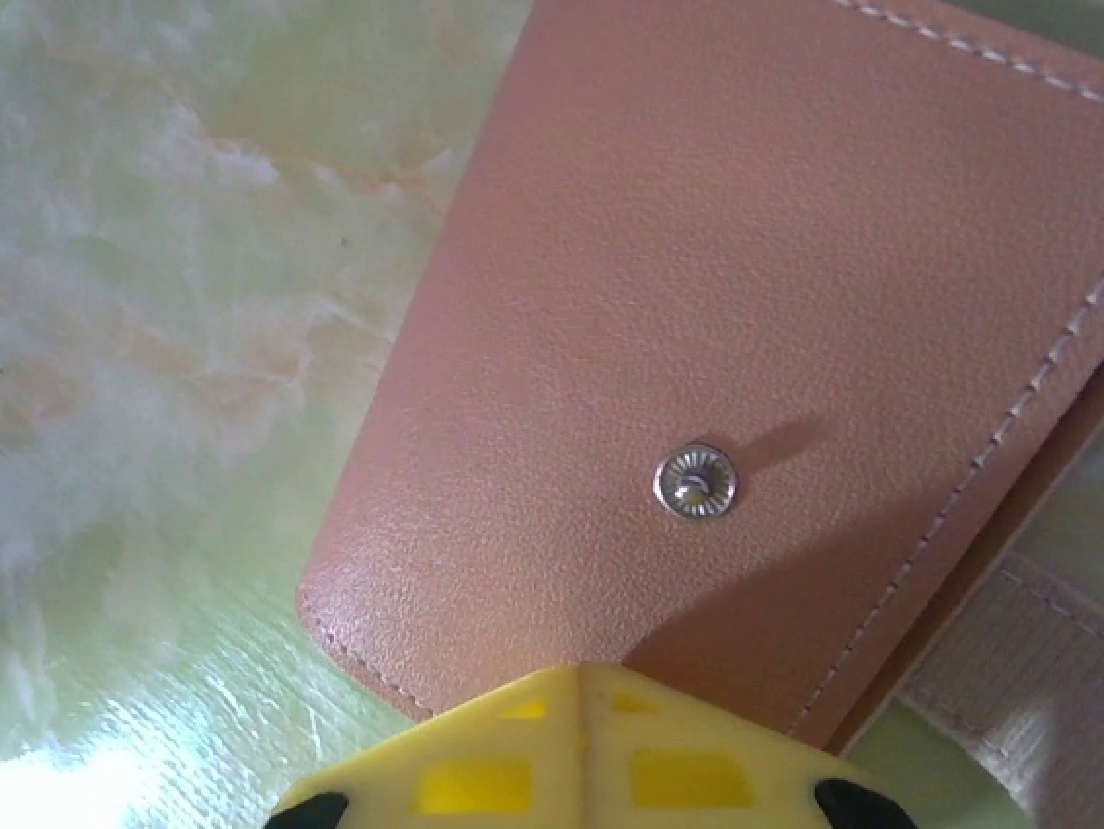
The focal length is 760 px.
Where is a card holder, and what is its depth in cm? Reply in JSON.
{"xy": [794, 287], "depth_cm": 7.9}
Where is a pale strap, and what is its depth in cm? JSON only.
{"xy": [1030, 687], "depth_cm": 8.0}
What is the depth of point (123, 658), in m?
0.17
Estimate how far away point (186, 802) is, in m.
0.16
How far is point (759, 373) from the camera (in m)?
0.08
